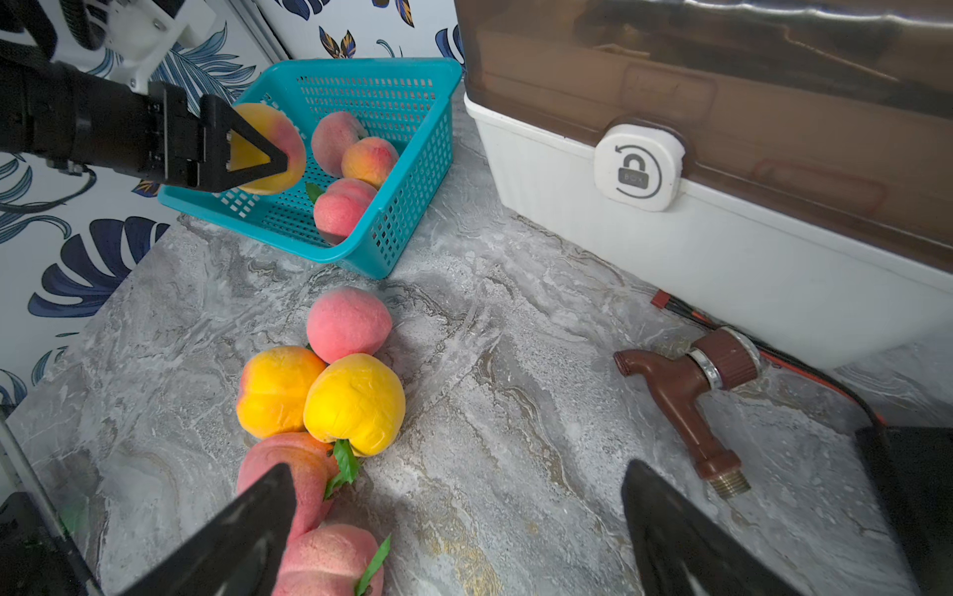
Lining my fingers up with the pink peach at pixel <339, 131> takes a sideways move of 6.4 inches left.
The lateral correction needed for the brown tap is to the right.
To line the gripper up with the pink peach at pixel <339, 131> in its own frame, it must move 2.7 inches up.
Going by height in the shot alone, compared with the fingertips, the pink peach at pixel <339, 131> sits higher.
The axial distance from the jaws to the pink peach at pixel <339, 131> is 16.2 inches.
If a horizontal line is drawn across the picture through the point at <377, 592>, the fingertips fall above it.
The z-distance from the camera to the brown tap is 9.2 inches.
